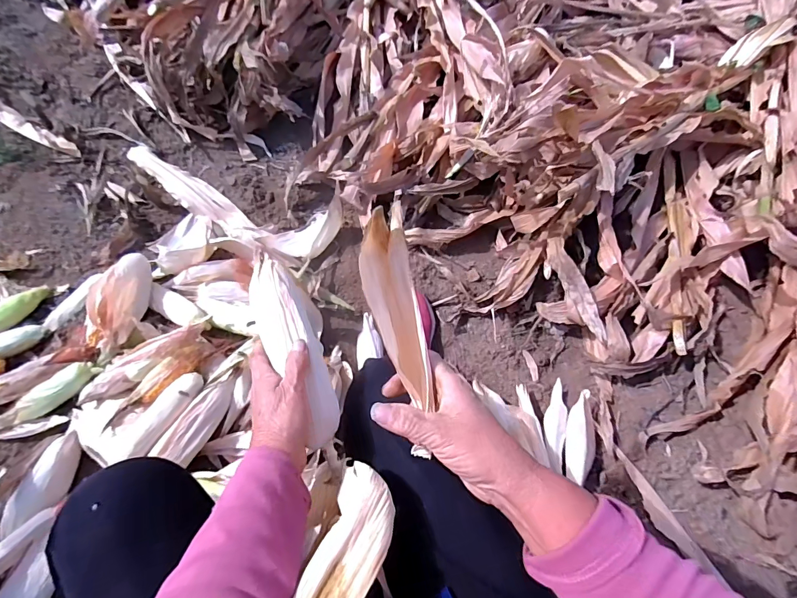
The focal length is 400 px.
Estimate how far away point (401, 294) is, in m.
0.322
